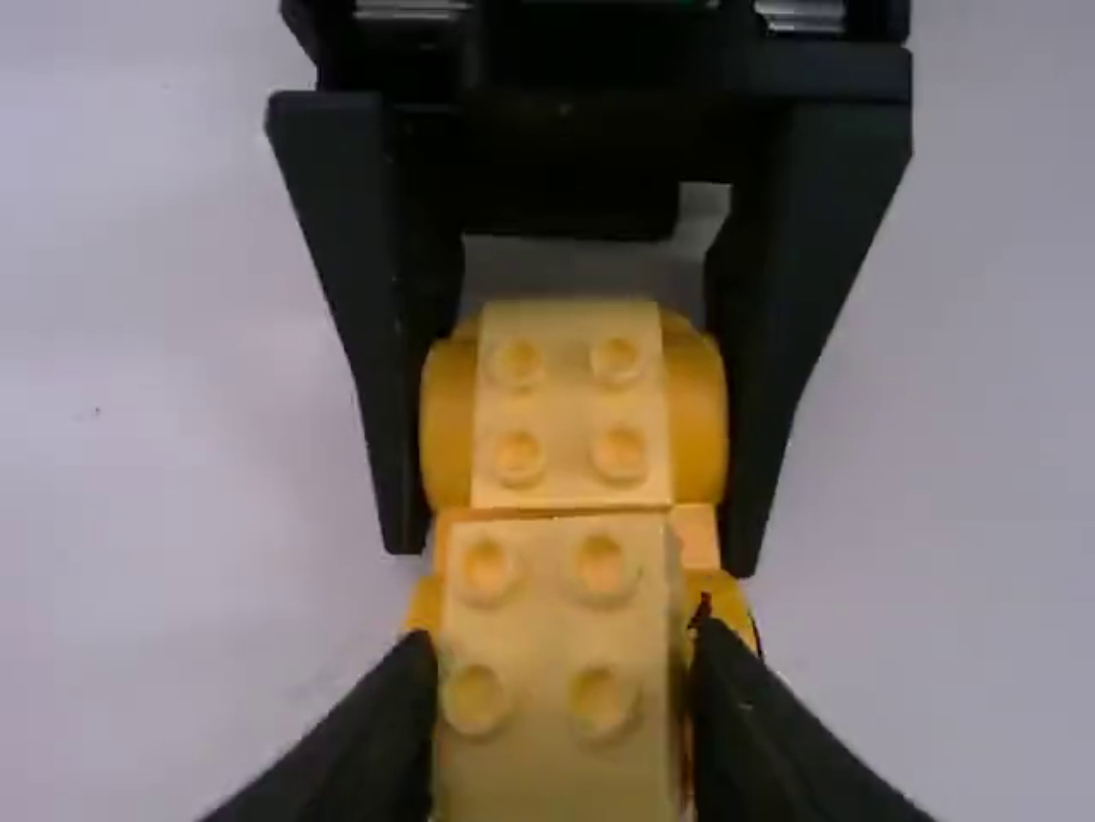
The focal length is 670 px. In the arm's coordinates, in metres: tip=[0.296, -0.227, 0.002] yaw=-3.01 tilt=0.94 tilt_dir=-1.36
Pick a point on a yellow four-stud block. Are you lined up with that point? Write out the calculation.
Yellow four-stud block: pixel (556, 658)
Spot straight below the gripper: (565, 660)
Gap right in the picture ≈ 0.000 m
Gap up in the picture ≈ -0.001 m
Picture right, in the arm's axes = (cos(yaw), sin(yaw)) = (cos(-3.01), sin(-3.01)) = (-0.991, -0.131)
Picture up, in the arm's axes = (-sin(yaw), cos(yaw)) = (0.131, -0.991)
Move = gap right * picture right + gap up * picture up = 0.000 * (-0.991, -0.131) + (-0.001) * (0.131, -0.991) = (0.000, 0.001) m
Target = tip + move = (0.296, -0.227) + (0.000, 0.001) = (0.296, -0.226) m
Distance to move = sqrt(0.000^2 + 0.001^2) = 0.001 m
Lined up (within 0.02 m)? 0.001 < 0.02, so yes
